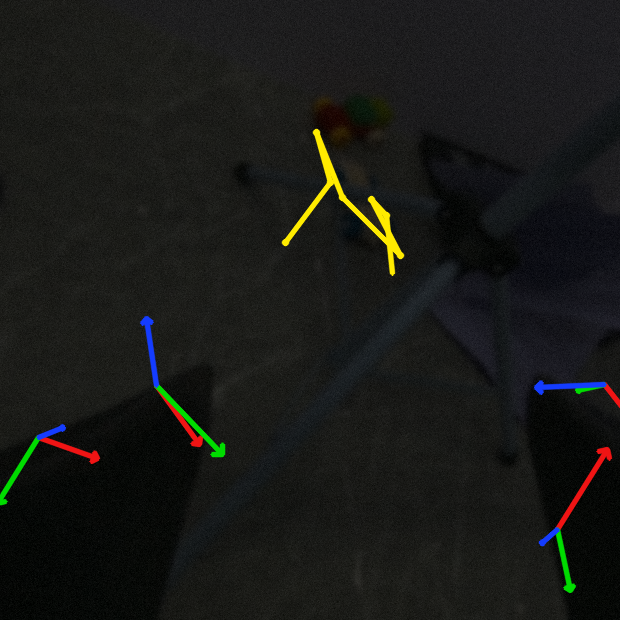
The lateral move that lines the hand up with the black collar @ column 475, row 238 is 2.2 inches right.
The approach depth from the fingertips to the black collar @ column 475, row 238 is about 6.5 inches.
